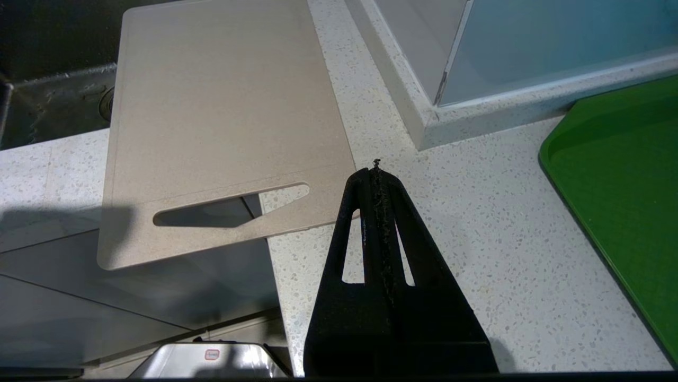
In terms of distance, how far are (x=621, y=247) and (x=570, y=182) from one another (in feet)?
0.223

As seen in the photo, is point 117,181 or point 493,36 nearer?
point 493,36

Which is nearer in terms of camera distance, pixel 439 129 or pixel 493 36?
pixel 493 36

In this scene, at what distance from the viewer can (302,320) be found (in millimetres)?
272

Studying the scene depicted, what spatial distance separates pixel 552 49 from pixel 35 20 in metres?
0.746

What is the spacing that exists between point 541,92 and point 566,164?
0.073 meters

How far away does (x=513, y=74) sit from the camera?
0.994 ft

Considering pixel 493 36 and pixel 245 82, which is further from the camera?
pixel 245 82

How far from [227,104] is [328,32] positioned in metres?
0.162

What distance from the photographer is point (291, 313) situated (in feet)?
0.903

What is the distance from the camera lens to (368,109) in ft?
1.213

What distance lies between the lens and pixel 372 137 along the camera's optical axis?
352mm

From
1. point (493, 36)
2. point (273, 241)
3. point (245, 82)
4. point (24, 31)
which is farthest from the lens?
point (24, 31)

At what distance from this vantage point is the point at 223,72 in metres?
0.397

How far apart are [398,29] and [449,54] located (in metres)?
0.100

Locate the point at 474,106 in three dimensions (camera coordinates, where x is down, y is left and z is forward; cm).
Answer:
(-7.9, -12.5, 31.8)

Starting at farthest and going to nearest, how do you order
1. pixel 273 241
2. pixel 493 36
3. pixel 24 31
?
1. pixel 24 31
2. pixel 273 241
3. pixel 493 36

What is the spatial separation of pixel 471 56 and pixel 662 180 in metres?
0.219

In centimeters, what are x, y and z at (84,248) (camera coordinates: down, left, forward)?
(6.3, 28.2, 37.0)

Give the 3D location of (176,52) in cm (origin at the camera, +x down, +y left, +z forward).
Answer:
(-17.0, 20.3, 41.6)

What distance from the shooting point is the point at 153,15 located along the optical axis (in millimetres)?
455

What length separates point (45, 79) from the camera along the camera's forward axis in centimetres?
60.8

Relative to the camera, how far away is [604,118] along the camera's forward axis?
331 millimetres
